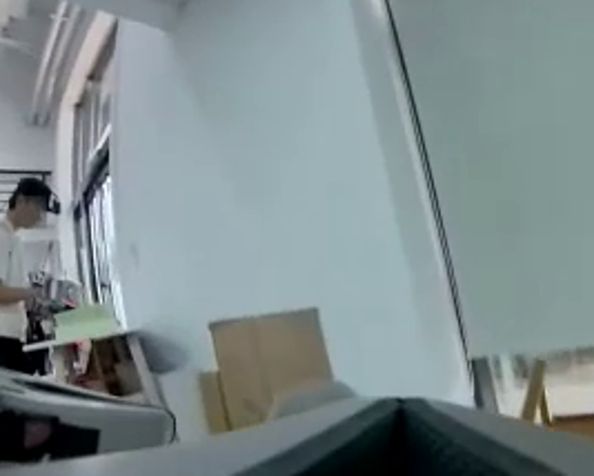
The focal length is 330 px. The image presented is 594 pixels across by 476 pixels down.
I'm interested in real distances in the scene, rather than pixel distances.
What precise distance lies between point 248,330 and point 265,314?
0.411 ft

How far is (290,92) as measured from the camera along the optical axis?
1.085m

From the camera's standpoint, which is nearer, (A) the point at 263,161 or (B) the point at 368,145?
(B) the point at 368,145

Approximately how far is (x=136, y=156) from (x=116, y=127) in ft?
1.934

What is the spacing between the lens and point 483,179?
0.821m

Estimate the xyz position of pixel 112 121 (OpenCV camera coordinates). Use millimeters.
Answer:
(-1485, -889, 2578)

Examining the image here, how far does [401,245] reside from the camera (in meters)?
0.804

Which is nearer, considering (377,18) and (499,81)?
(499,81)

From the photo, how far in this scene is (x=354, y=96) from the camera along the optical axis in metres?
0.891

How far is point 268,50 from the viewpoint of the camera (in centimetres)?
116.9

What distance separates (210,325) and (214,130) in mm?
811

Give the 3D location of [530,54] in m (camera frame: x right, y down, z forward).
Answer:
(0.602, -0.516, 0.691)

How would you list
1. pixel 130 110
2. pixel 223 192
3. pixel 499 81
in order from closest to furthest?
pixel 499 81 → pixel 223 192 → pixel 130 110

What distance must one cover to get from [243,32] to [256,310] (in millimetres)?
1094

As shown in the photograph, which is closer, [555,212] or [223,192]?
[555,212]

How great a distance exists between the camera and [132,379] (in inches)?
77.45

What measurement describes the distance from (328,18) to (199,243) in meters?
1.047

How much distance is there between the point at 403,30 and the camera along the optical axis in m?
0.980

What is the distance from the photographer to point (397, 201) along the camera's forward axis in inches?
32.69

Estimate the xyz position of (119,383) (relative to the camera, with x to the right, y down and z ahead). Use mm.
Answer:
(-1180, 910, 2082)

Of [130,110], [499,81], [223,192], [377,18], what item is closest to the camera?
[499,81]

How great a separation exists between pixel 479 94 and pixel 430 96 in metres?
0.160

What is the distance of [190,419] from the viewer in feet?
5.042
